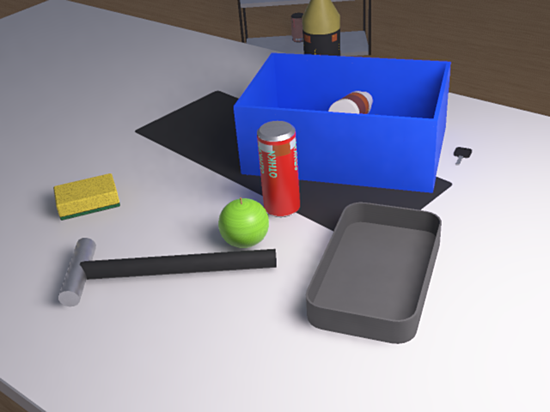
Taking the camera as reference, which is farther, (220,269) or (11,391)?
(220,269)

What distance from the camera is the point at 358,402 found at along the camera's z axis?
764 millimetres

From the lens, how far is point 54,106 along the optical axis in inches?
55.12

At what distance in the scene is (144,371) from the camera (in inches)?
32.32

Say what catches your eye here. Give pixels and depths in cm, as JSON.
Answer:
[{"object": "sponge", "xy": [86, 196], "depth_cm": 107.5}, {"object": "key", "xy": [461, 154], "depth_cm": 114.5}, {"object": "can", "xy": [278, 168], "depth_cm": 99.2}, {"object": "tray", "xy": [375, 273], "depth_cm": 92.5}]

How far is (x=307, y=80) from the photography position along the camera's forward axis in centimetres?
124.0

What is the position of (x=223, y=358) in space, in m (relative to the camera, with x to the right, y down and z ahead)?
(-0.059, 0.175, 0.829)

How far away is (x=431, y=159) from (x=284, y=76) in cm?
33.7

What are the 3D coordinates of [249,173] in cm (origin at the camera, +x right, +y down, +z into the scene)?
(-4.0, -5.1, 114.4)

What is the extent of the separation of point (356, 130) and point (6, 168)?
23.52 inches

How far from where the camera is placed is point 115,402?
30.95 inches

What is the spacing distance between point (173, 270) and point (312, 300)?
0.627 ft

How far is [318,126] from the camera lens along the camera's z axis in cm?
105.9

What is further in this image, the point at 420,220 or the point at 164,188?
the point at 164,188

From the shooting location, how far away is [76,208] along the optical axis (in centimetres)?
107.4

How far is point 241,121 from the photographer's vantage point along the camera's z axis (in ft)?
3.583

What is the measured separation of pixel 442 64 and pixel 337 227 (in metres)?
0.371
